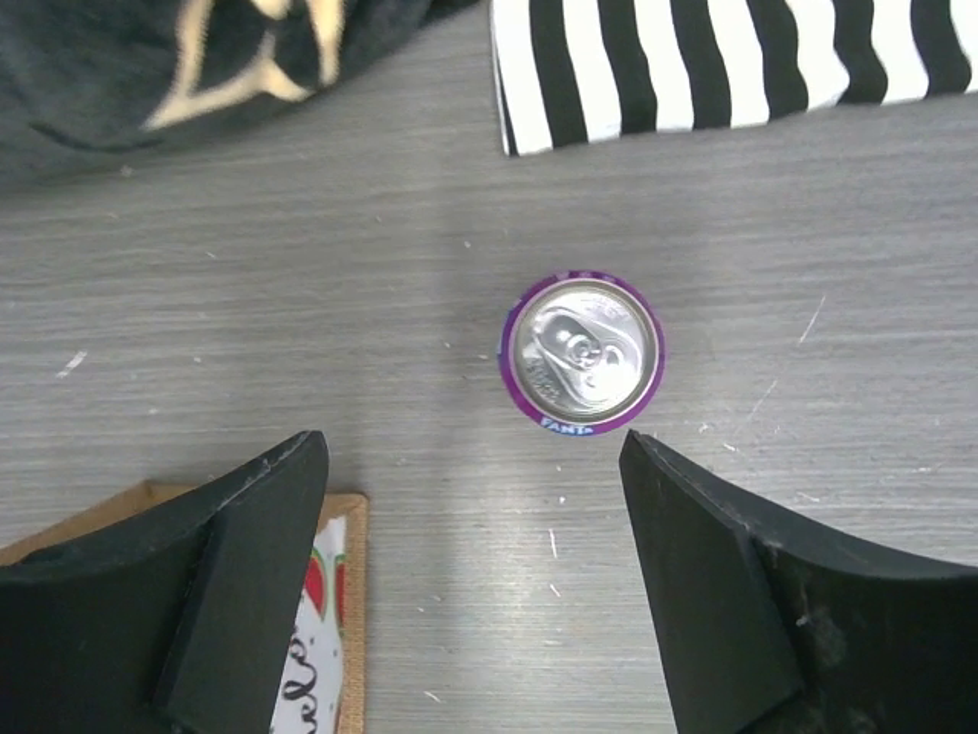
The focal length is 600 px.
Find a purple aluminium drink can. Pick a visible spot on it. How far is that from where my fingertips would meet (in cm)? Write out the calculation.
Where the fingertips would meet: pixel (472, 446), depth ≈ 14.9 cm
Purple aluminium drink can: pixel (582, 347), depth ≈ 22.2 cm
Forward = object depth - fingertip depth = 22.2 - 14.9 = 7.3 cm
Right of the fingertips ≈ 4.0 cm
Down from the fingertips ≈ -2.7 cm
Straight-line distance = √(forward² + right² + down²) = √(7.3² + 4.0² + (-2.7)²) = 8.8 cm
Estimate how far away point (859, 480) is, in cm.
31.7
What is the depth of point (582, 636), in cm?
33.4
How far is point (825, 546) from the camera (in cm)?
7.6
